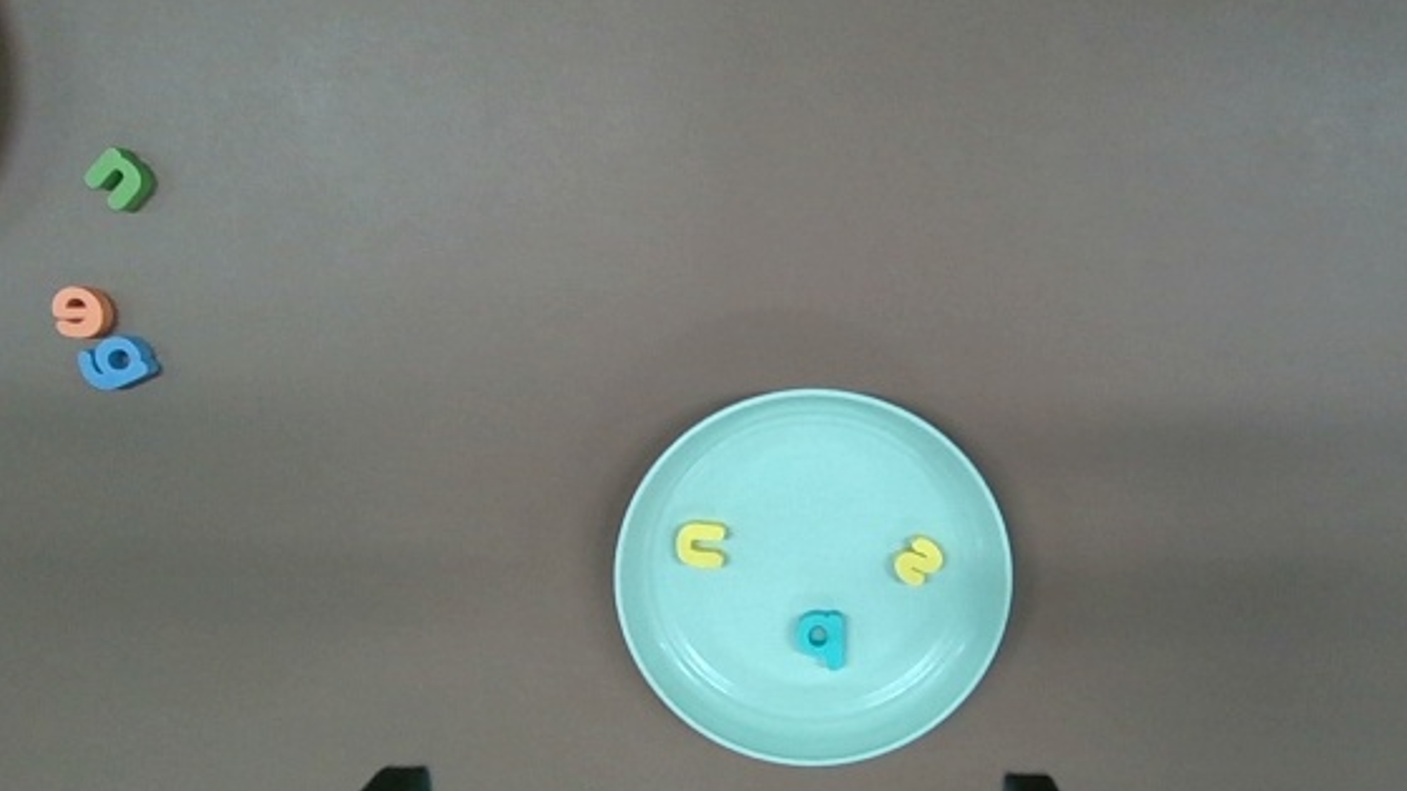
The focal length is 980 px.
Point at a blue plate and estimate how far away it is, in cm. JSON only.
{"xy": [815, 561], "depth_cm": 50.6}
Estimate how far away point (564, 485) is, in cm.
50.5
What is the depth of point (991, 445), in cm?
49.6
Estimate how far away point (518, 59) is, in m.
0.463
